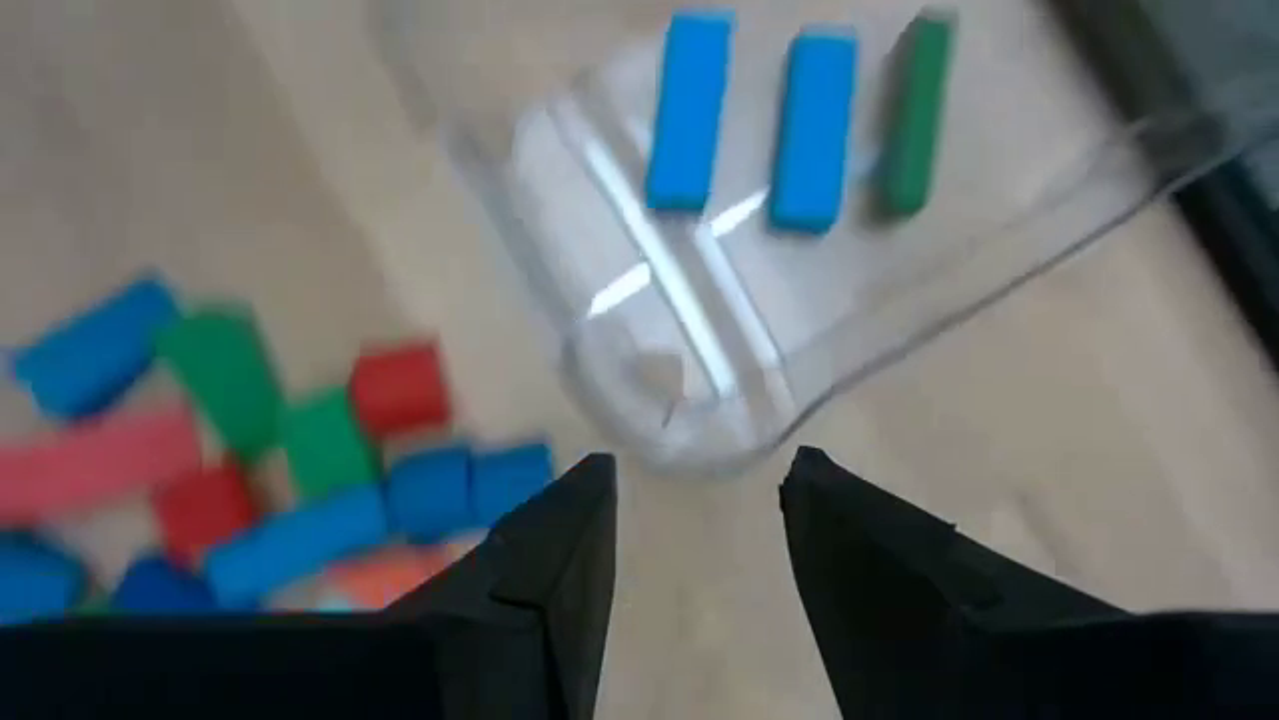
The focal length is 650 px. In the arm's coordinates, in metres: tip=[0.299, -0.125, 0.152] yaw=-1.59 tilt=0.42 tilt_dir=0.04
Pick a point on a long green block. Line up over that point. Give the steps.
Long green block: at (214, 353)
Where the gripper would land: (678, 432)
Offset right in the image ≈ -0.182 m
Offset up in the image ≈ 0.031 m
Image right, in the arm's axes = (cos(yaw), sin(yaw)) = (cos(-1.59), sin(-1.59)) = (-0.019, -1.000)
Image up, in the arm's axes = (-sin(yaw), cos(yaw)) = (1.000, -0.019)
Move = offset right × image right + offset up × image up = -0.182 × (-0.019, -1.000) + 0.031 × (1.000, -0.019) = (0.034, 0.181) m
New position = tip + move = (0.299, -0.125) + (0.034, 0.181) = (0.333, 0.056) m
Length of the move = √(0.034² + 0.181²) = 0.184 m
Already lined up (within 0.02 m)? 0.184 ≥ 0.02, so no
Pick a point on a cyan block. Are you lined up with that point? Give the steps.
Cyan block: at (76, 369)
Where the gripper would land: (678, 432)
Offset right in the image ≈ -0.234 m
Offset up in the image ≈ 0.024 m
Image right, in the arm's axes = (cos(yaw), sin(yaw)) = (cos(-1.59), sin(-1.59)) = (-0.019, -1.000)
Image up, in the arm's axes = (-sin(yaw), cos(yaw)) = (1.000, -0.019)
Move = offset right × image right + offset up × image up = -0.234 × (-0.019, -1.000) + 0.024 × (1.000, -0.019) = (0.028, 0.234) m
New position = tip + move = (0.299, -0.125) + (0.028, 0.234) = (0.327, 0.109) m
Length of the move = √(0.028² + 0.234²) = 0.236 m
Lined up (within 0.02 m)? 0.236 ≥ 0.02, so no
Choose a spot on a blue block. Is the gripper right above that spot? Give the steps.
Blue block: at (700, 33)
Where the gripper would land: (678, 432)
Offset right in the image ≈ 0.006 m
Offset up in the image ≈ 0.152 m
Image right, in the arm's axes = (cos(yaw), sin(yaw)) = (cos(-1.59), sin(-1.59)) = (-0.019, -1.000)
Image up, in the arm's axes = (-sin(yaw), cos(yaw)) = (1.000, -0.019)
Move = offset right × image right + offset up × image up = 0.006 × (-0.019, -1.000) + 0.152 × (1.000, -0.019) = (0.152, -0.009) m
New position = tip + move = (0.299, -0.125) + (0.152, -0.009) = (0.451, -0.134) m
Length of the move = √(0.152² + (-0.009)²) = 0.152 m
Lined up (within 0.02 m)? 0.152 ≥ 0.02, so no
